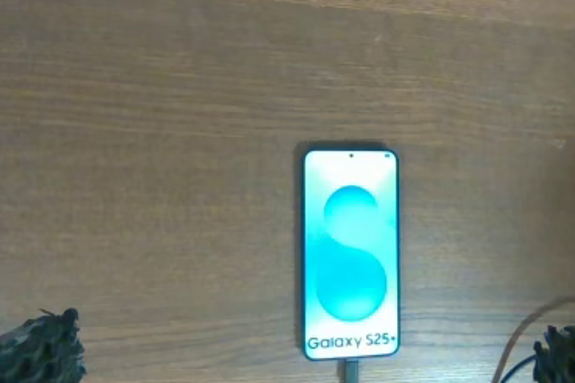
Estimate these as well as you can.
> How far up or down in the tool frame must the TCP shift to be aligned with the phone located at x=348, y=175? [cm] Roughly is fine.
down: 10
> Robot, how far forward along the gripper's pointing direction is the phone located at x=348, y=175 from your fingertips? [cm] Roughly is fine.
28
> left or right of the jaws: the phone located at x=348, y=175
right
